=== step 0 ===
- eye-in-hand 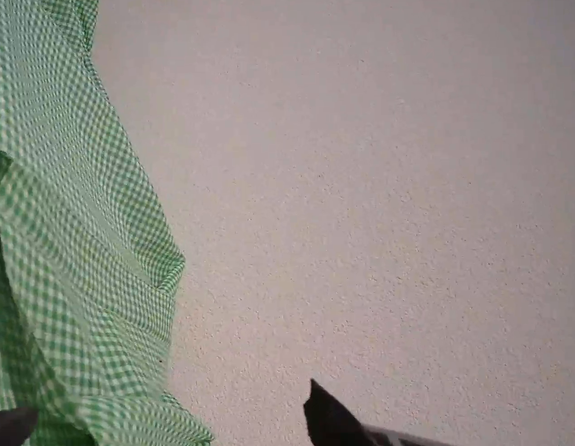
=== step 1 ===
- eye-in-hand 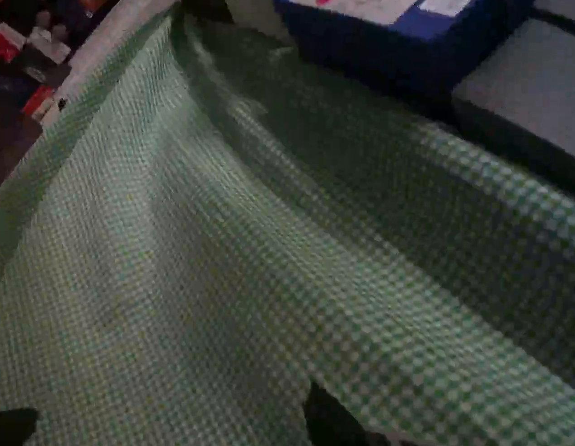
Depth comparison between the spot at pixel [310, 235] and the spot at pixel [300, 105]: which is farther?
Farther: the spot at pixel [300, 105]
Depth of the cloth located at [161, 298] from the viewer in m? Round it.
Close to 0.30 m.
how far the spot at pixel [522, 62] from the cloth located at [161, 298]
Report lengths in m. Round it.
Estimated: 0.25 m.
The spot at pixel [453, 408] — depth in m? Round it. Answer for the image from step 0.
Approximately 0.41 m.
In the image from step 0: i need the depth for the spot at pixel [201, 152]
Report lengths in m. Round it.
0.53 m, roughly.
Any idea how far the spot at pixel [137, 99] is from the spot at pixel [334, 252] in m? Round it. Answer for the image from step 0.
approx 0.33 m
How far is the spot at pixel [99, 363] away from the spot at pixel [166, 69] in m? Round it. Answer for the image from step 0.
Looks like 0.50 m.
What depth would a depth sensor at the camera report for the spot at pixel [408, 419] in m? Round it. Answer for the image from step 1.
0.18 m or so.
